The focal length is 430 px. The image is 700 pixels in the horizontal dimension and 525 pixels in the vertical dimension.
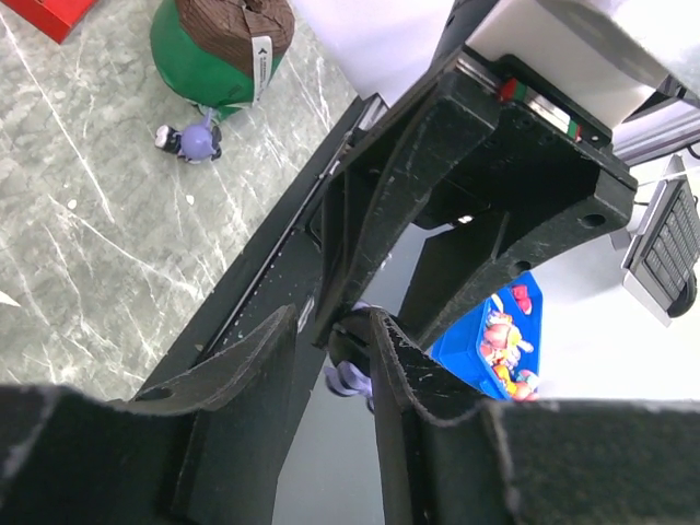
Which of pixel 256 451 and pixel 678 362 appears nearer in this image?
pixel 256 451

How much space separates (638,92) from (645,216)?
21.60 inches

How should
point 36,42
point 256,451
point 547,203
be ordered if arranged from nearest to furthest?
point 256,451 → point 547,203 → point 36,42

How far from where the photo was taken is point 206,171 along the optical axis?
448 mm

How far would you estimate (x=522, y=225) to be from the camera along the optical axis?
16.2 centimetres

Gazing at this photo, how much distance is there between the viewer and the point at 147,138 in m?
0.41

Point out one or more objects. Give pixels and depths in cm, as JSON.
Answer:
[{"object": "blue bin", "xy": [457, 351], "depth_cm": 63.4}]

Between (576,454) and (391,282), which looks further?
(391,282)

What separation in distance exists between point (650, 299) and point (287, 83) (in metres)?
0.66

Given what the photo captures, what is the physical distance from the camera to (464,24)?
18.0 centimetres

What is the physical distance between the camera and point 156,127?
0.42 metres

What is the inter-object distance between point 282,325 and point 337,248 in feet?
0.24

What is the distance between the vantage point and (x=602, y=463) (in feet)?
0.10

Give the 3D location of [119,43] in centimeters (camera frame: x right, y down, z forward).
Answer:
(-22.4, -21.7, 41.4)

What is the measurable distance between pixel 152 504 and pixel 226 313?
38.1cm

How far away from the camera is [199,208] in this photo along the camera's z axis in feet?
1.41

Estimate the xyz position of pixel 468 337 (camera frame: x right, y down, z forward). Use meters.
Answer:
(0.181, 0.109, 0.645)

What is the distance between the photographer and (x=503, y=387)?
2.233 ft
